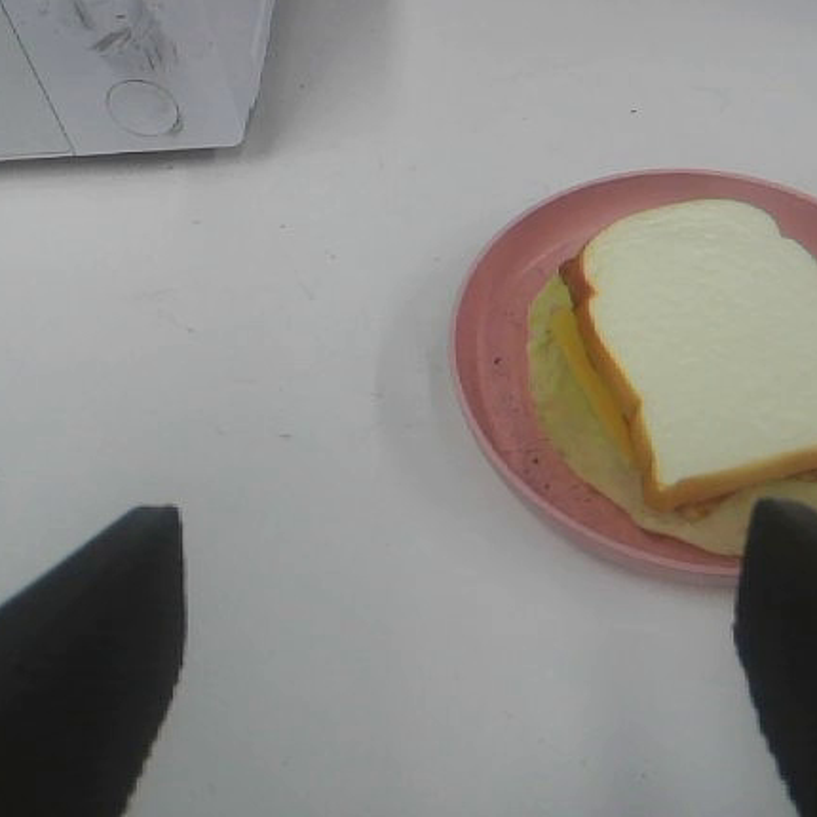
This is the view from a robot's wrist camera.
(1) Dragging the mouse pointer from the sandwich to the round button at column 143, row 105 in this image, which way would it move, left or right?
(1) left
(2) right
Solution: 1
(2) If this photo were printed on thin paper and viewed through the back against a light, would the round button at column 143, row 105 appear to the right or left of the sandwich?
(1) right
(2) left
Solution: 1
